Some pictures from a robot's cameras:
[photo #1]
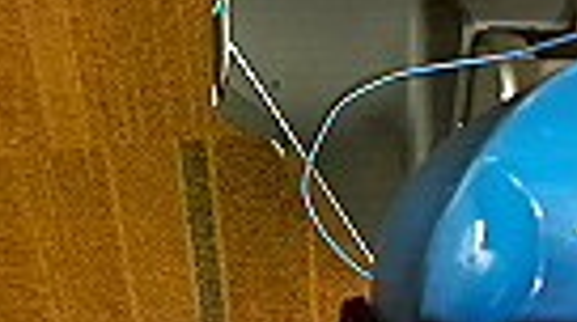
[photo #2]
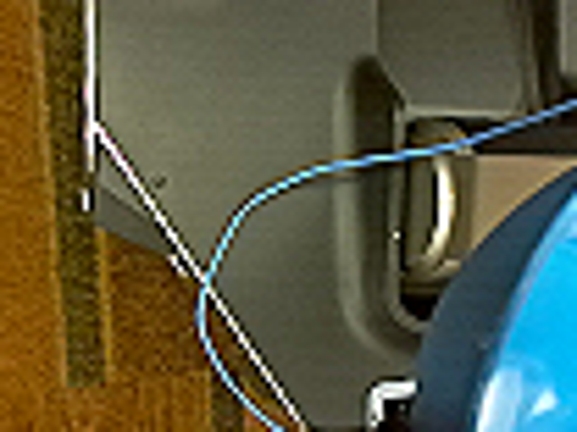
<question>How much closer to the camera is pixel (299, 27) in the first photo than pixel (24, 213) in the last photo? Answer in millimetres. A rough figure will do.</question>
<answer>260 mm</answer>
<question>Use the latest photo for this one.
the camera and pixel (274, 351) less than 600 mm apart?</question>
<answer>yes</answer>
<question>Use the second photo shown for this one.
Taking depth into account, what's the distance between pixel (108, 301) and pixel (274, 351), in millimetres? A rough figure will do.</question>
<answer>385 mm</answer>
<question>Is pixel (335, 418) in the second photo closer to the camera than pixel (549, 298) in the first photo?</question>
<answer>no</answer>
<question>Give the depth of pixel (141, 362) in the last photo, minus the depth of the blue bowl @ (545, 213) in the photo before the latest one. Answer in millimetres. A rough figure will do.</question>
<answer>528 mm</answer>
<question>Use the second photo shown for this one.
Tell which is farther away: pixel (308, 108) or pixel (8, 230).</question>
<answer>pixel (8, 230)</answer>
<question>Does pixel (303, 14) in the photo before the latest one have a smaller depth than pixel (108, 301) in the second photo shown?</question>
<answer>yes</answer>
